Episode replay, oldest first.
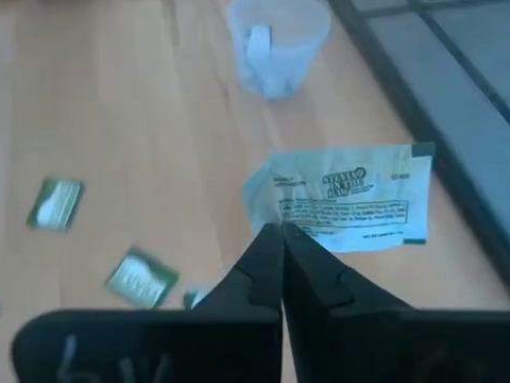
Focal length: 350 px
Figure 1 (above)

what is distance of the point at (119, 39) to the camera 43.7 cm, roughly.
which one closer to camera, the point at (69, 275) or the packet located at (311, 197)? The packet located at (311, 197), it seems.
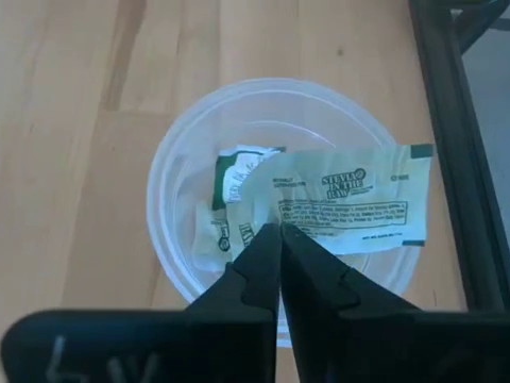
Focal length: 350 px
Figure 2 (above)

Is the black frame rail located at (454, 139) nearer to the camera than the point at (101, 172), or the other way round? The point at (101, 172) is in front.
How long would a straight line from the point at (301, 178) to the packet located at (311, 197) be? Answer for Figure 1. Around 0.8 cm, point to point.
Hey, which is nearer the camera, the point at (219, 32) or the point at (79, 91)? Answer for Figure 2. The point at (79, 91).
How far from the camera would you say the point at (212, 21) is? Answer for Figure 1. I'd say 46.9 cm.
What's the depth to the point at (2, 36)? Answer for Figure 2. Its depth is about 23.1 cm.
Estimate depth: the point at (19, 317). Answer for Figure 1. 26.9 cm, roughly.
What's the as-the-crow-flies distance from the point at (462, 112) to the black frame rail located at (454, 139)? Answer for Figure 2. Close to 2.2 cm.
